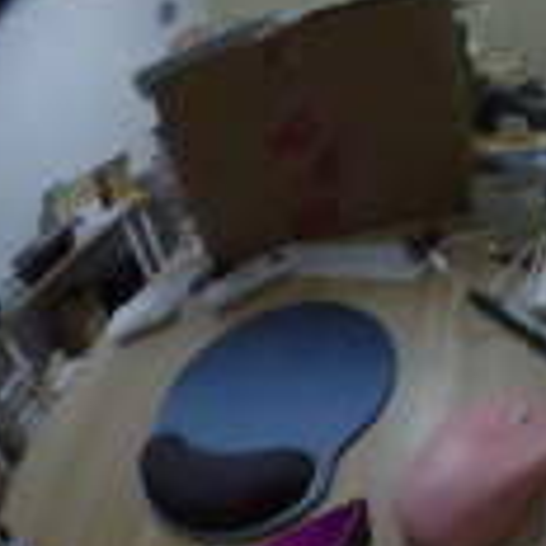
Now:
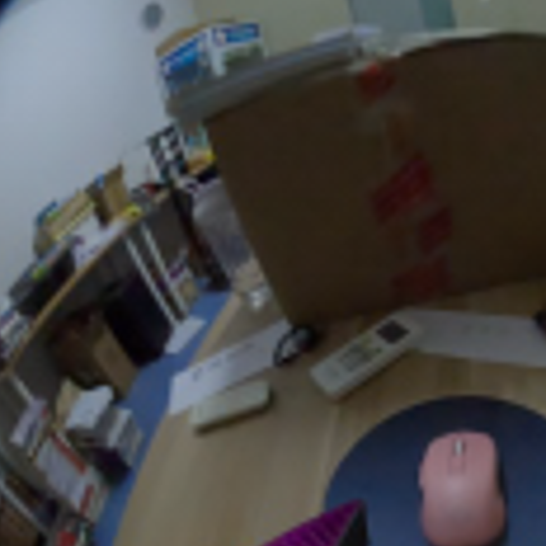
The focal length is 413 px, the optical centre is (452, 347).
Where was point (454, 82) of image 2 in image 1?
[337, 36]
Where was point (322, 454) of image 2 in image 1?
[189, 350]
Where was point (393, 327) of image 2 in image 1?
[280, 254]
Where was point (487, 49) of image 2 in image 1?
[365, 7]
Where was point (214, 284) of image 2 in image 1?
hidden
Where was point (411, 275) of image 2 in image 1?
[307, 211]
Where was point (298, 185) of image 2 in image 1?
[214, 132]
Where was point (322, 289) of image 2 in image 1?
[233, 226]
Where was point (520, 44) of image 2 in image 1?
out of view
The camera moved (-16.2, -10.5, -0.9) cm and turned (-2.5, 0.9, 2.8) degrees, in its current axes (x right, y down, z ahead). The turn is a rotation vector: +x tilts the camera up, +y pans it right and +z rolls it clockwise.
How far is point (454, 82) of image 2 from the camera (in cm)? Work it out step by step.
In image 1: (337, 36)
Lens distortion: too large to triangulate
Depth ≈ 35.9 cm
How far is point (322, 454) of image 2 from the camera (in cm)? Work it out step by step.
In image 1: (189, 350)
Lens distortion: too large to triangulate
Depth ≈ 38.7 cm
